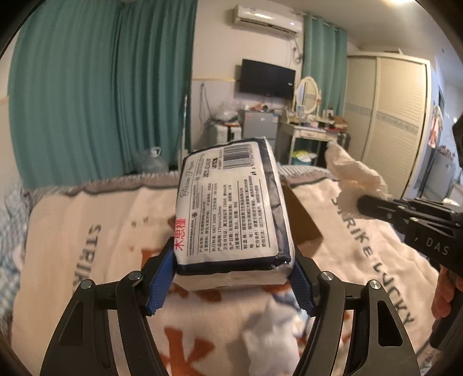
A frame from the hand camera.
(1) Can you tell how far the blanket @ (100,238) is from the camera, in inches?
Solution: 13.8 in.
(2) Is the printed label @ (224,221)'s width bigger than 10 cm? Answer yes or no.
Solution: No.
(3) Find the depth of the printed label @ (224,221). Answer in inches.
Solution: 3.9 in.
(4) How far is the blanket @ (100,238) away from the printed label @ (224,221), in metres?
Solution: 0.416 m.
